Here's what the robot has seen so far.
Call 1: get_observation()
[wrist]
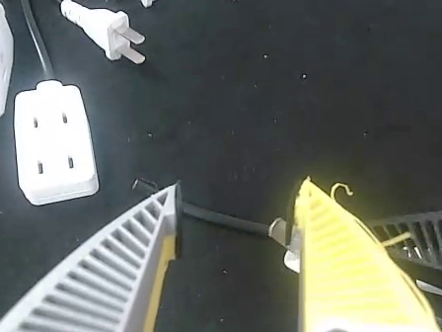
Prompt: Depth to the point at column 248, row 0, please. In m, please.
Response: 0.258

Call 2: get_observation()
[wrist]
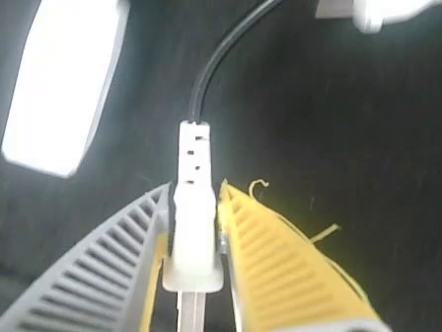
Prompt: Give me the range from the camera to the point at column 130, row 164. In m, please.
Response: 0.152

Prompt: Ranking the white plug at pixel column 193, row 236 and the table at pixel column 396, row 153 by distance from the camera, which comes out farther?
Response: table

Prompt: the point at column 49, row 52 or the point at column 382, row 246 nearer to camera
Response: point at column 49, row 52

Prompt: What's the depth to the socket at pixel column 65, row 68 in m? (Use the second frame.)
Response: 0.107

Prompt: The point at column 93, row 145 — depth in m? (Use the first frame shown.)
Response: 0.211

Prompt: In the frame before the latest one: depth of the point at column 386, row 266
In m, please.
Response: 0.087

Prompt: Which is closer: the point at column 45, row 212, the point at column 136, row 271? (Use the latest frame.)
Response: point at column 136, row 271

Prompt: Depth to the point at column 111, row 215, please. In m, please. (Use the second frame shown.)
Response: 0.163

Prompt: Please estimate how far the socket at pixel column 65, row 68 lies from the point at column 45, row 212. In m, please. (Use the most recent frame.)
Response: 0.072

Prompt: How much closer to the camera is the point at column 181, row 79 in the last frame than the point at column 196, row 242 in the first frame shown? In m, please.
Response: 0.069

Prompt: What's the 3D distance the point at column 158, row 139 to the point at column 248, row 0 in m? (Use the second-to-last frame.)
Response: 0.104

